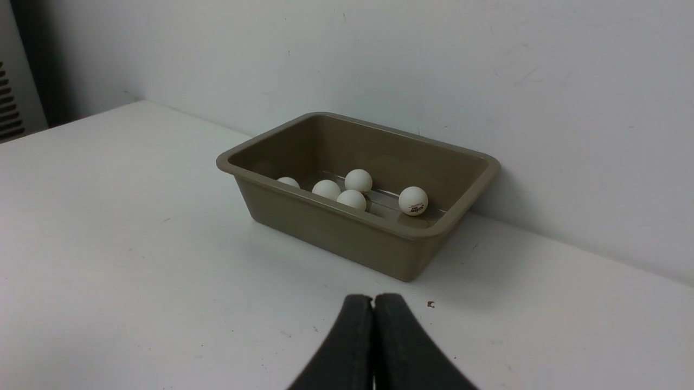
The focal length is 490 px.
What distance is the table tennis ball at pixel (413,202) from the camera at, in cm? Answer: About 66.1 cm.
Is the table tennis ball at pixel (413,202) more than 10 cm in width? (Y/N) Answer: N.
